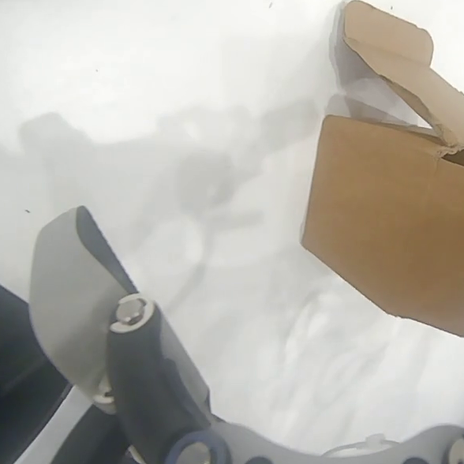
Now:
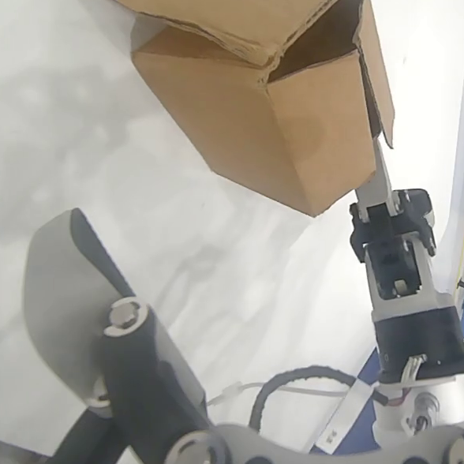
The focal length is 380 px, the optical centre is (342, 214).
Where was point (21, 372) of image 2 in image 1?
[212, 346]
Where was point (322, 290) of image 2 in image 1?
hidden
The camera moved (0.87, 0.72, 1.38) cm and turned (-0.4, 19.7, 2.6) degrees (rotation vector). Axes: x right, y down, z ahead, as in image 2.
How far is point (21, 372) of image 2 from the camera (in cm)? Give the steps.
Match in image 1: (212, 346)
Lens distortion: too large to triangulate
Depth ≈ 17.5 cm
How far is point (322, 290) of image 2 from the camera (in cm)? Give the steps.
Match in image 1: hidden, so can't triangulate
Depth ≈ 42.1 cm
